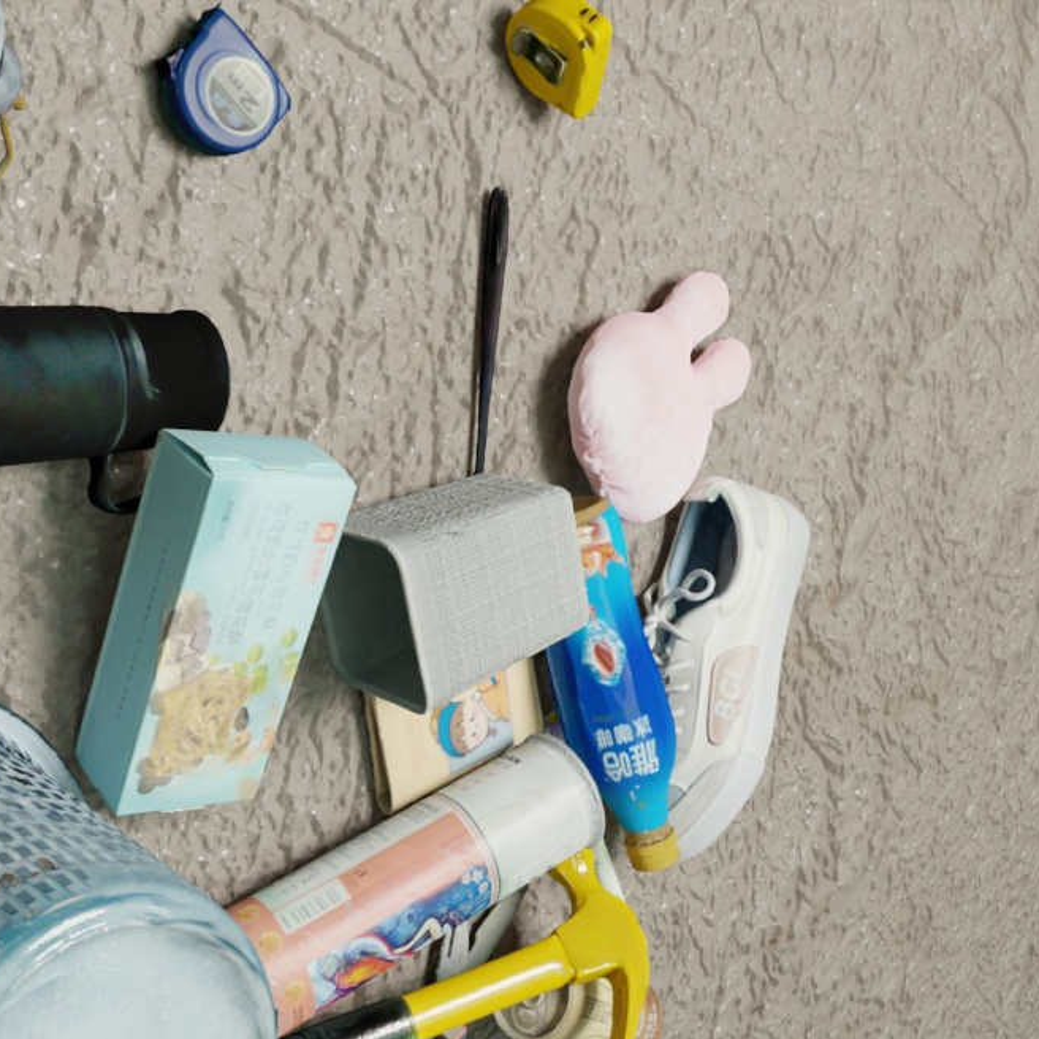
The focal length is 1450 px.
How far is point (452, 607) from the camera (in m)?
0.70
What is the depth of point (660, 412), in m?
0.83
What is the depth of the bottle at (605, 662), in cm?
83.1
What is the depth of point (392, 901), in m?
0.73
